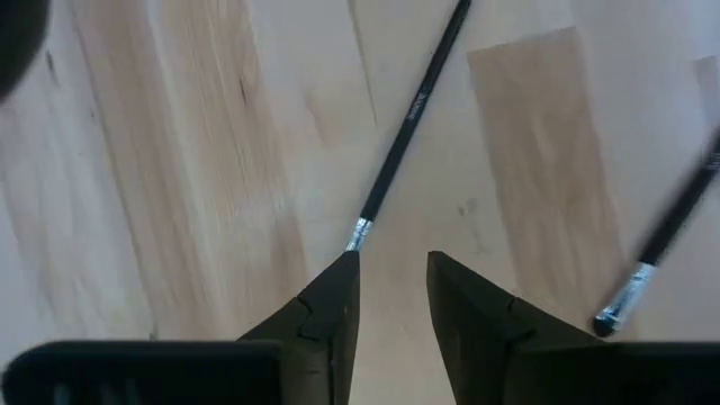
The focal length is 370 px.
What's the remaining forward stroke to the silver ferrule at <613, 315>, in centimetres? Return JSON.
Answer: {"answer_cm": 3.3}
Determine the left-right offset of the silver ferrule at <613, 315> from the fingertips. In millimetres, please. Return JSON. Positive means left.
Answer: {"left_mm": -98}
